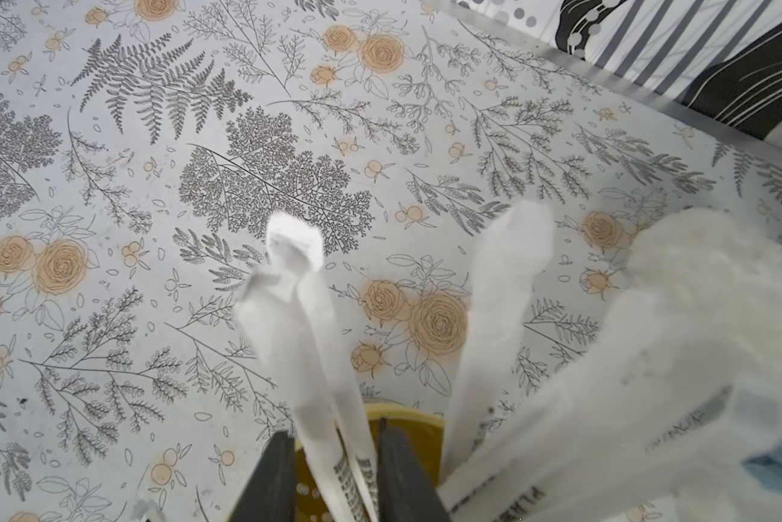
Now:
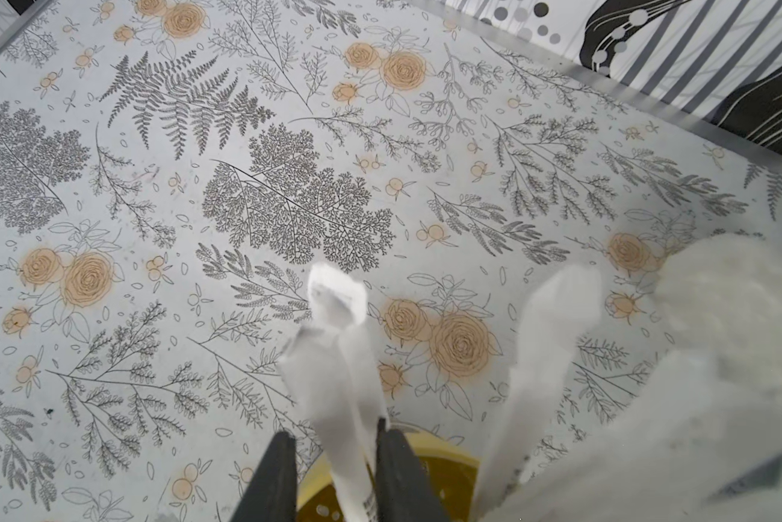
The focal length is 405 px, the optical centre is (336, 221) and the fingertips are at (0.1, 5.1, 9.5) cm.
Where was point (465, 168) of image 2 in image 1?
[443, 150]
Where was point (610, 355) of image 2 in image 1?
[585, 330]
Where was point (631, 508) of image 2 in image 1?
[586, 448]
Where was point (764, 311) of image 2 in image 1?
[728, 280]
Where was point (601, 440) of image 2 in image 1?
[557, 382]
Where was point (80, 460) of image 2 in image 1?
[55, 449]
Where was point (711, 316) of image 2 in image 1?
[679, 286]
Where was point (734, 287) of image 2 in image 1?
[700, 258]
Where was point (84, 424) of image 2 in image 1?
[59, 412]
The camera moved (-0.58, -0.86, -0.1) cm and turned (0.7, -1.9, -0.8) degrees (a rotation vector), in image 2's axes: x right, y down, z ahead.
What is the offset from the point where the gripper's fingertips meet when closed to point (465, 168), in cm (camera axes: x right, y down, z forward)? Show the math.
Same point in image 1: (443, 150)
Lens distortion: small, but non-square pixels can throw off triangulation
Estimated depth ~ 32.5 cm
Right of the camera ~ 10.4 cm
Down from the camera ~ -4.0 cm
From the fingertips = (right, down, depth) - fingertips = (10.4, -4.0, 32.5) - (0.1, 5.1, 9.5) = (10.3, -9.1, 23.0) cm
Between the fingers? no
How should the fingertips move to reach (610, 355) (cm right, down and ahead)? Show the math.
Same point in image 1: (585, 330)
Lens distortion: small, but non-square pixels can throw off triangulation
Estimated depth ~ 27.5 cm
Right of the camera ~ 18.7 cm
Down from the camera ~ 8.5 cm
From the fingertips = (right, down, depth) - fingertips = (18.7, 8.5, 27.5) - (0.1, 5.1, 9.5) = (18.6, 3.4, 18.0) cm
Between the fingers? no
